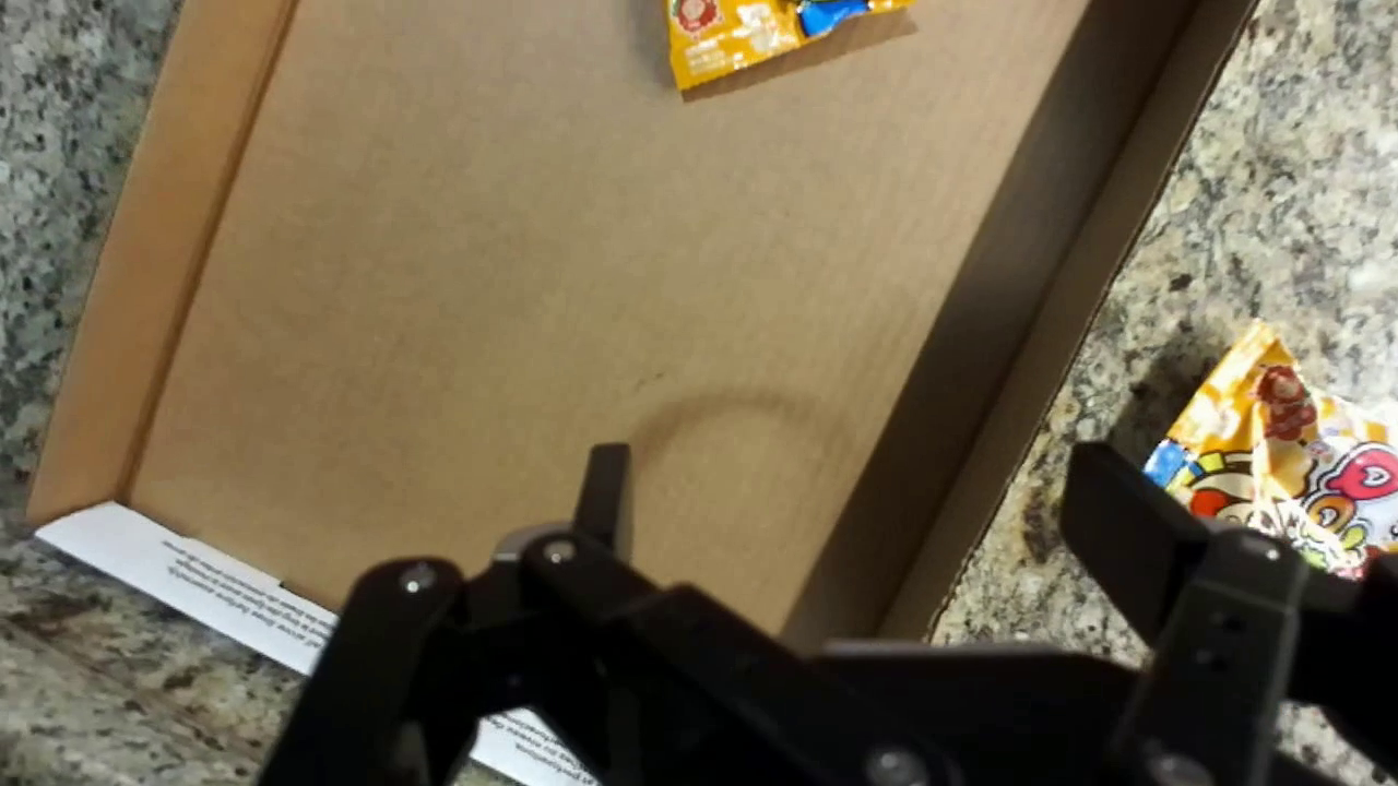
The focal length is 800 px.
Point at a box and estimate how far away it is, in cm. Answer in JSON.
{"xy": [477, 260], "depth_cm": 31.5}
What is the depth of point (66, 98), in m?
0.34
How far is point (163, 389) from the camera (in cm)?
33.5
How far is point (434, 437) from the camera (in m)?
0.32
